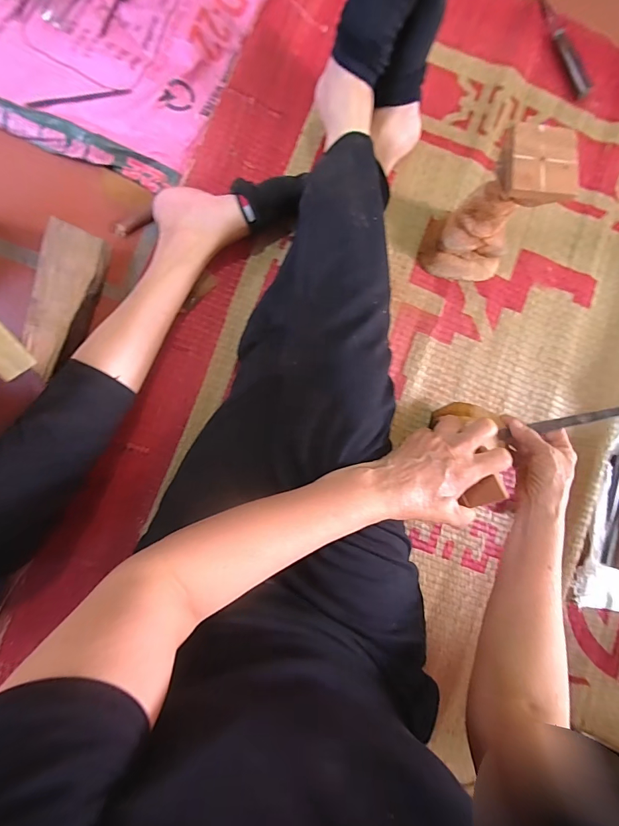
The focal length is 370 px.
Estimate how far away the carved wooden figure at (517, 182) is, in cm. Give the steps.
Endpoints: (570, 129), (444, 278)
Physical size ≈ 25.5 cm
Apparent size = √((570 - 444)² + (278 - 129)²) = 195 px
Distance from the camera = focal length · physical size / apparent size = 370 · 25.5 / 195 = 48.4 cm
